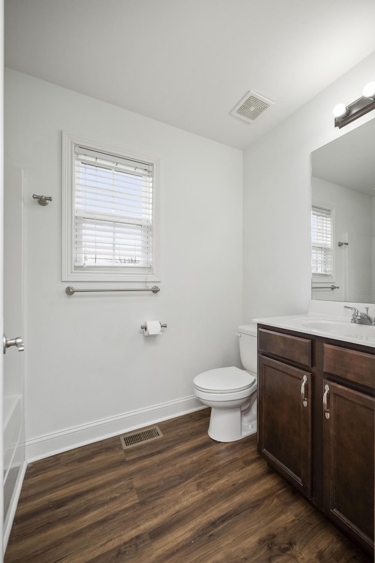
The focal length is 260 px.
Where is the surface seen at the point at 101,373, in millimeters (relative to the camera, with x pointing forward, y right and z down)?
(1914, -642, 690)

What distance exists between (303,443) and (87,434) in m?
1.45

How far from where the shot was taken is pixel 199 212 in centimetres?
235

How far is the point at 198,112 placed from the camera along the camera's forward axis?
2043 millimetres

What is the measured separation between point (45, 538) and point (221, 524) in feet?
2.66

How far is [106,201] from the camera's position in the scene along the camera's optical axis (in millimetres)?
1936

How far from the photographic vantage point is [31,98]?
1.69 metres

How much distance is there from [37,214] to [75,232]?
0.82 feet

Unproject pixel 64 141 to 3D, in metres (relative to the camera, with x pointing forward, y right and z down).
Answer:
(1.77, -0.85, -0.97)

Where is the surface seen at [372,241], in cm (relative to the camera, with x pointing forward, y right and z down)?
(158, 114, -25)

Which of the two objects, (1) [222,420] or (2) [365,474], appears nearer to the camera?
(2) [365,474]

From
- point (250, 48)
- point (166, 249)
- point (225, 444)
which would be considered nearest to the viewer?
point (250, 48)

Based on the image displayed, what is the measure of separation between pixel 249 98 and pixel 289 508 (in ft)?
8.40

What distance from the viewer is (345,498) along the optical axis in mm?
1096

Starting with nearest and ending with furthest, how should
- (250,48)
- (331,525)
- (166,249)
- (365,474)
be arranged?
(365,474)
(331,525)
(250,48)
(166,249)

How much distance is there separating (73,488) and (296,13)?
282 centimetres

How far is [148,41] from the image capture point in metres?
1.48

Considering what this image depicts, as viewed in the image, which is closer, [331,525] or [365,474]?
[365,474]

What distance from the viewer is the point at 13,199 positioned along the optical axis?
5.00ft

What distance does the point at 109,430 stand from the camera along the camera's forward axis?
1925mm

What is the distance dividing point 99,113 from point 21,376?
6.29ft

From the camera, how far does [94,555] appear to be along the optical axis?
1.09m

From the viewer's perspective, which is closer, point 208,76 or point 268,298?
point 208,76
